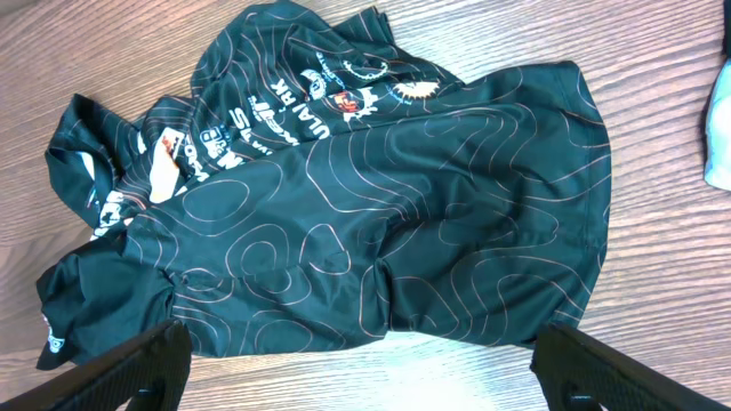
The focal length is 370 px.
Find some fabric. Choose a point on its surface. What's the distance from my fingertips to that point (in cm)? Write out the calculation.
Where the fingertips would meet: pixel (361, 340), depth ~ 9.5 cm
Fabric: pixel (356, 198), depth ~ 33.2 cm
Forward = object depth - fingertip depth = 33.2 - 9.5 = 23.7 cm
Right of the fingertips ~ -0.5 cm
Down from the fingertips ~ -4.0 cm
Total distance = sqrt(forward**2 + right**2 + down**2) = sqrt(23.7**2 + (-0.5)**2 + (-4.0)**2) = 24.0 cm
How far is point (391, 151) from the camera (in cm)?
31.6
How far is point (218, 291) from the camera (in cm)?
36.4
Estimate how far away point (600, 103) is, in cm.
30.3
